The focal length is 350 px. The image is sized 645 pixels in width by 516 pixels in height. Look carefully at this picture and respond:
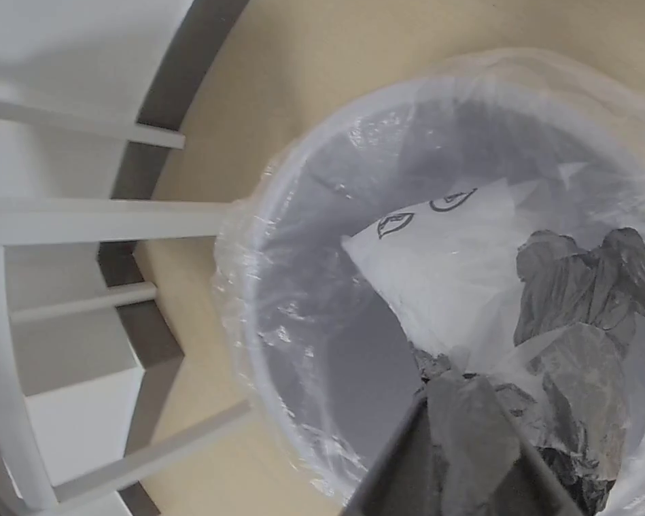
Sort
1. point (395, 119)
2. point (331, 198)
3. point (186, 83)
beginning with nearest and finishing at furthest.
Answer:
point (395, 119), point (331, 198), point (186, 83)

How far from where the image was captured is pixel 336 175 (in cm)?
18.0

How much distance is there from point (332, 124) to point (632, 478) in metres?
0.207

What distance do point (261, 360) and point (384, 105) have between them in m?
0.155

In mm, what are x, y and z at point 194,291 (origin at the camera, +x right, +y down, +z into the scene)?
(-245, 65, 695)

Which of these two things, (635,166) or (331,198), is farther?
(331,198)

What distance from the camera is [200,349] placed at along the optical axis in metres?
0.709

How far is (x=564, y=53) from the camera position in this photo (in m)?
0.266

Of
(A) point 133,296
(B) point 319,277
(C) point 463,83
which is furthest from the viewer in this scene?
(A) point 133,296

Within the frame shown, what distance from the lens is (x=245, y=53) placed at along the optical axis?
56.9 cm

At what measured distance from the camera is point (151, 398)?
789 mm

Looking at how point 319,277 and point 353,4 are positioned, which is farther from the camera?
point 353,4

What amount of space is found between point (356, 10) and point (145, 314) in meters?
0.715

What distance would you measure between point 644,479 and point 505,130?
0.162 metres

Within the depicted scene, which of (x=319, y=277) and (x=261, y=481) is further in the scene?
(x=261, y=481)

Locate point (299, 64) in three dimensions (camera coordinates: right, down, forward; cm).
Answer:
(-4.9, -28.1, 49.2)

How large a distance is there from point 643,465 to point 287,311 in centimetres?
19.7

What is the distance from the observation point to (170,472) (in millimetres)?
936

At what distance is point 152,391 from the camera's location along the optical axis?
2.535ft

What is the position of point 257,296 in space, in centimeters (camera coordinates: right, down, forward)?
(-3.7, 2.2, 21.0)

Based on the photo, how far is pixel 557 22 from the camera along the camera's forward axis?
0.264 meters

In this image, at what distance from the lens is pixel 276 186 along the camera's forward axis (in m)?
0.190

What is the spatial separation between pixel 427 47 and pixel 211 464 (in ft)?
2.943
